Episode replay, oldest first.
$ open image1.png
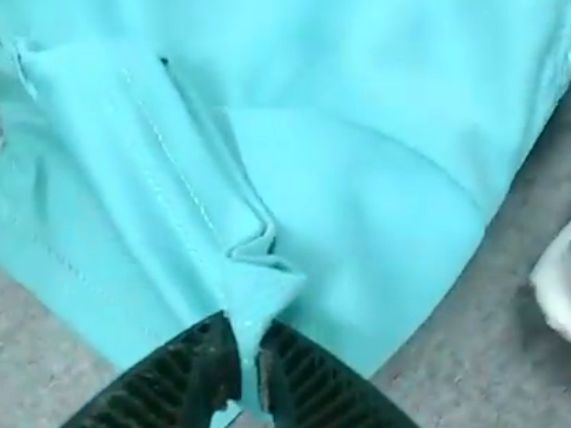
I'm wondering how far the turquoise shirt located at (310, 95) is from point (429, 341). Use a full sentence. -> As the crow flies, point (429, 341) to the turquoise shirt located at (310, 95) is 10.3cm.
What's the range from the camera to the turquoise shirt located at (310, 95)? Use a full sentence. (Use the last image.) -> The turquoise shirt located at (310, 95) lies at roughly 19.4cm from the camera.
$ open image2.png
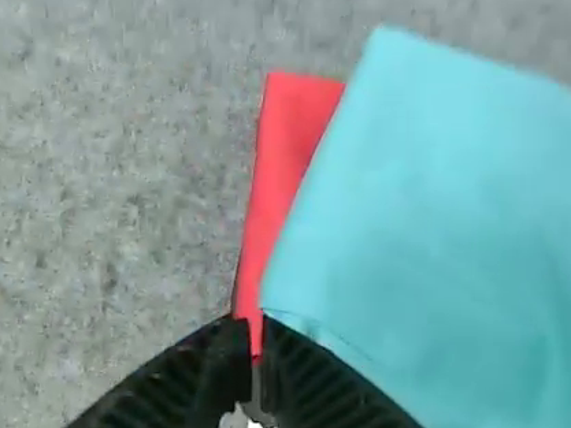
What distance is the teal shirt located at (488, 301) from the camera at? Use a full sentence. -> The camera depth at the teal shirt located at (488, 301) is 20.9cm.
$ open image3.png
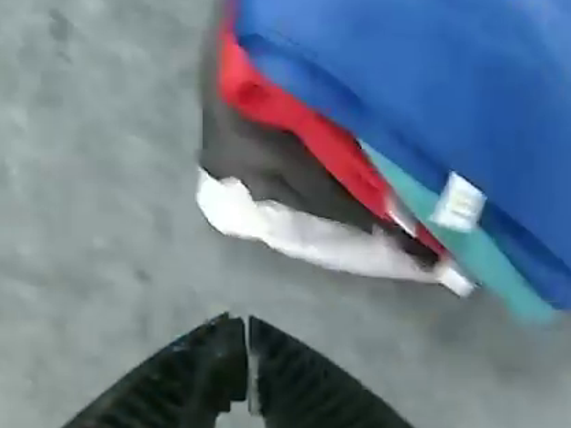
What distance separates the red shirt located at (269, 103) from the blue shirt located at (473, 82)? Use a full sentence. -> The straight-line distance between the red shirt located at (269, 103) and the blue shirt located at (473, 82) is 6.9cm.
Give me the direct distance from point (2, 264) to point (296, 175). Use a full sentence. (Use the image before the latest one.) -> Going straight from point (2, 264) to point (296, 175) covers 13.8cm.
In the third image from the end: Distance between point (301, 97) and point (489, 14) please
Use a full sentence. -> distance from point (301, 97) to point (489, 14) is roughly 6.2cm
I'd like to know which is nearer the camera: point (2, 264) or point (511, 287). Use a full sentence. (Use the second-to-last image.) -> Between point (2, 264) and point (511, 287), the one that comes first in depth is point (511, 287).
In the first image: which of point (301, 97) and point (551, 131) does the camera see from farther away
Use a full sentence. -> Out of point (301, 97) and point (551, 131), the one further from the camera is point (551, 131).
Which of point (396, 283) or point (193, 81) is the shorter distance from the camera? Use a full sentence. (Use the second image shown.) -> Checking point (396, 283) against point (193, 81), the one with less depth is point (396, 283).
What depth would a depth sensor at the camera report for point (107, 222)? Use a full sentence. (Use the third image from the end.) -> Point (107, 222) appears at a camera distance of 20.7cm.
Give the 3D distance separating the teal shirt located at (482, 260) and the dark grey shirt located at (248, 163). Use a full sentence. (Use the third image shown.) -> The 3D distance between the teal shirt located at (482, 260) and the dark grey shirt located at (248, 163) comes to 9.2cm.
